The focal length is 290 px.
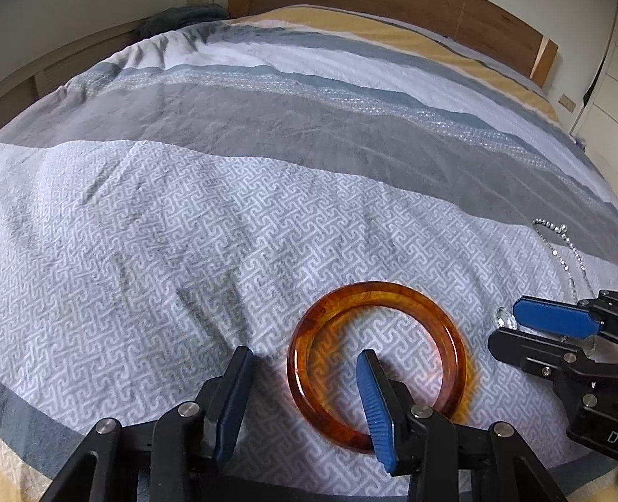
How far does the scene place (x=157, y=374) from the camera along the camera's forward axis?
83 millimetres

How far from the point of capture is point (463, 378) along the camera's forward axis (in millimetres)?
100

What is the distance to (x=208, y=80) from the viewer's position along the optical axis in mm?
292

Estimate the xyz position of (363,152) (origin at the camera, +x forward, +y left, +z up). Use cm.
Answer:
(21.3, -4.3, 7.8)

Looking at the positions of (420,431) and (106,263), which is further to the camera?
(106,263)

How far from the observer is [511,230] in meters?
0.18

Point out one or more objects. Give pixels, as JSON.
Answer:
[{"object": "ring", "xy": [507, 316]}, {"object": "amber bangle", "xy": [438, 318]}]

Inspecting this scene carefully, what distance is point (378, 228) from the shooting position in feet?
0.51

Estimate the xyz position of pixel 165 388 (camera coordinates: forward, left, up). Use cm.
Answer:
(8.1, 4.9, -4.6)

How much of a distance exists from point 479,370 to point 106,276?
0.573 ft

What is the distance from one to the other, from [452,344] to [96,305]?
154mm

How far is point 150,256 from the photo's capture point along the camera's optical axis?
0.379 feet

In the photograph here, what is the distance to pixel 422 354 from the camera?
0.362 feet

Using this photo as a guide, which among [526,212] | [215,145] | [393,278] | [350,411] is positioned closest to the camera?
[350,411]

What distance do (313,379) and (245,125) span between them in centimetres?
19.7

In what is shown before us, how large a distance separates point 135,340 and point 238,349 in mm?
40

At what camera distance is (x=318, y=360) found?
0.10m

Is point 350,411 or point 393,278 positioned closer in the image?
point 350,411
